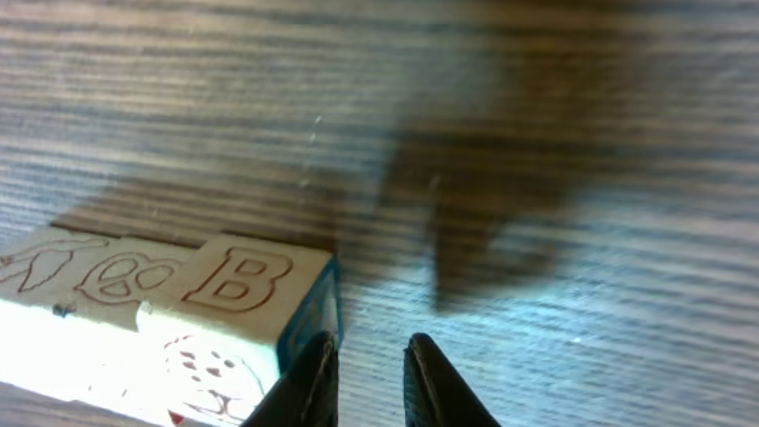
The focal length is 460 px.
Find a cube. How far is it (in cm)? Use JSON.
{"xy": [151, 330], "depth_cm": 9.1}
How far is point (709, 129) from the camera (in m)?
0.07
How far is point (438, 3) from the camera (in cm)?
7.6
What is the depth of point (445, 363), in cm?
7.8
